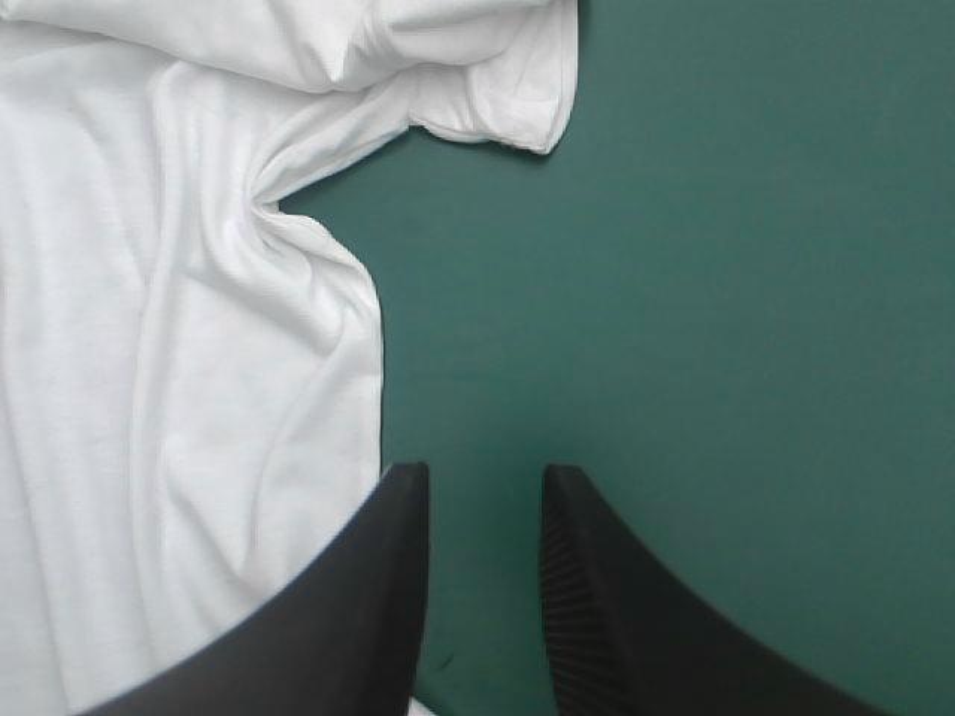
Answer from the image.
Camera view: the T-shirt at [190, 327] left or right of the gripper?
Left

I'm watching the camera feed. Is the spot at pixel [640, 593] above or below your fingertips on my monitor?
Below

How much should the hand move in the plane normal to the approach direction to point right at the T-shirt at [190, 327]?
0.130 m left, 0.045 m down

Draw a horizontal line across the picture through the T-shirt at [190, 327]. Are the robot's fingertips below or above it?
Below

